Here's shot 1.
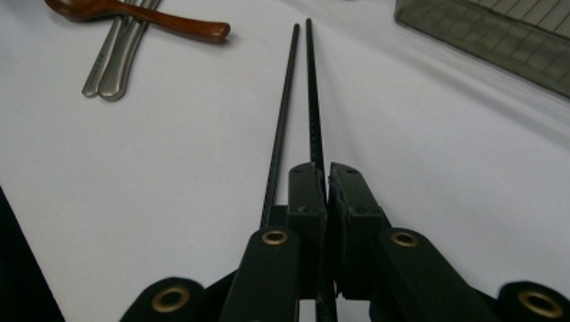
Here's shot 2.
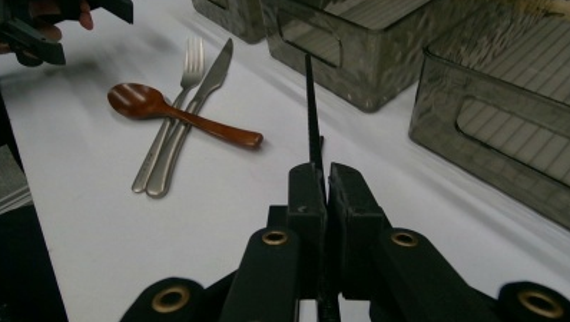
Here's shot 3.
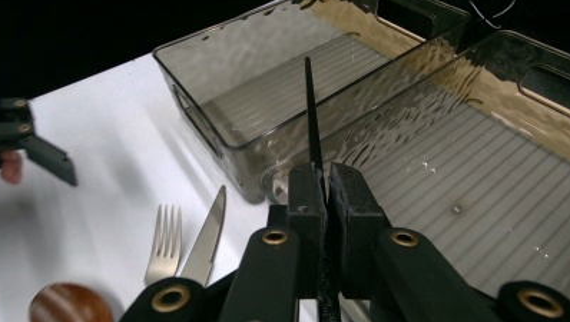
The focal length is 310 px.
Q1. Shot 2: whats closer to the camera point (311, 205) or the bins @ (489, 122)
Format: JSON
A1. {"result": "point (311, 205)"}

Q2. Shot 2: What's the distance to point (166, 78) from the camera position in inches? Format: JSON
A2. {"result_in": 13.9}

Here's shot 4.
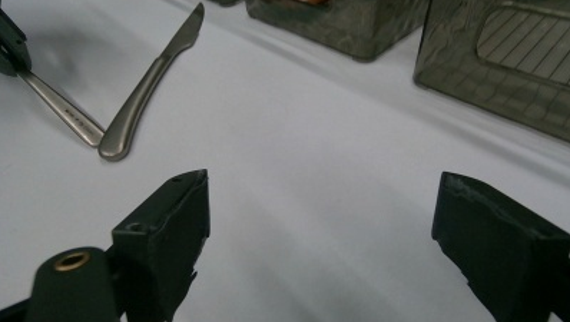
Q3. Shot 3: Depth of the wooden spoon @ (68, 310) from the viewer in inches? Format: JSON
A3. {"result_in": 8.1}

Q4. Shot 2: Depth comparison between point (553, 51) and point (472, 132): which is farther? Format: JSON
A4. {"result": "point (553, 51)"}

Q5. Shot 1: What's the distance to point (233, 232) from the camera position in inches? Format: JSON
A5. {"result_in": 6.1}

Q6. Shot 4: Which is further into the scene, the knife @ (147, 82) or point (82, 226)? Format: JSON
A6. {"result": "knife @ (147, 82)"}

